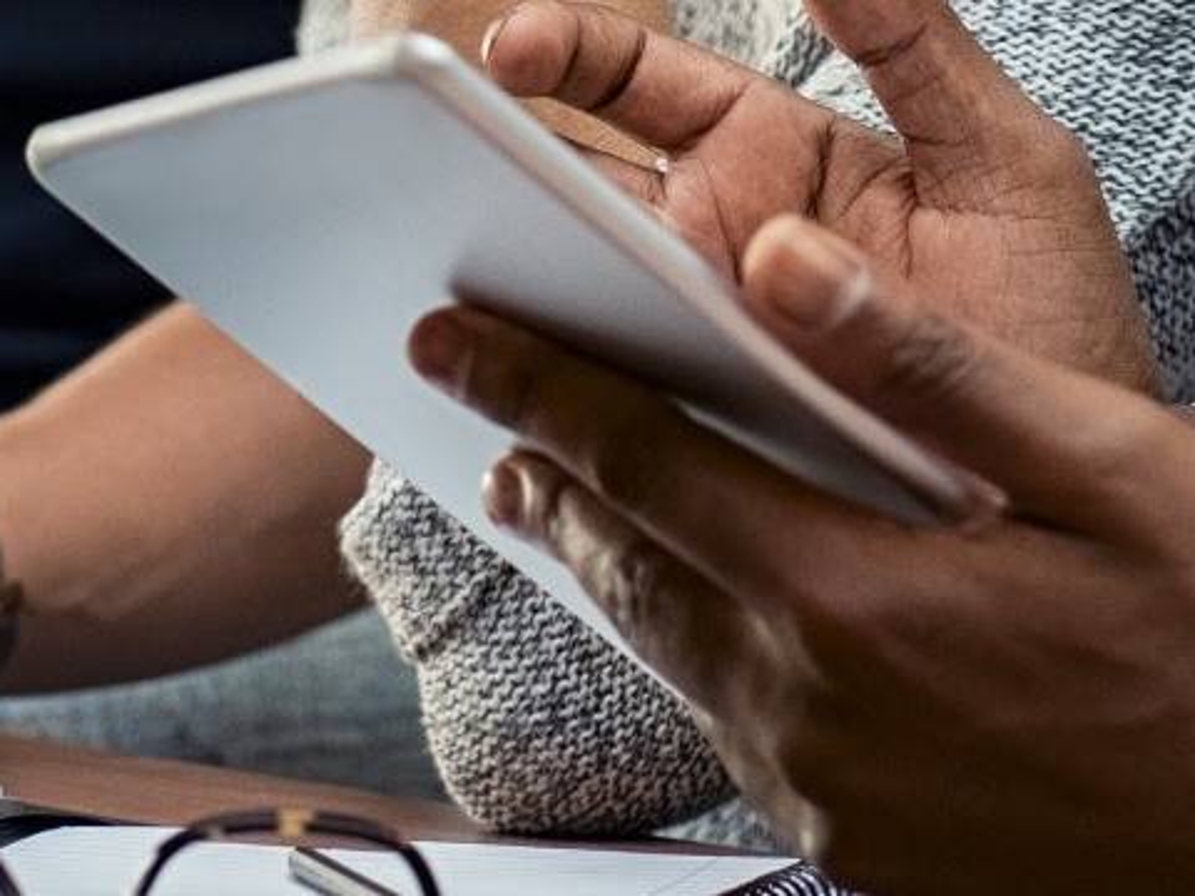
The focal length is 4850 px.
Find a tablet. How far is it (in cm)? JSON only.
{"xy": [419, 235], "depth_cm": 90.9}
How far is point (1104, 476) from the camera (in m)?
0.98
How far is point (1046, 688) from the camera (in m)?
1.01
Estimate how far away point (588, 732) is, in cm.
132.2
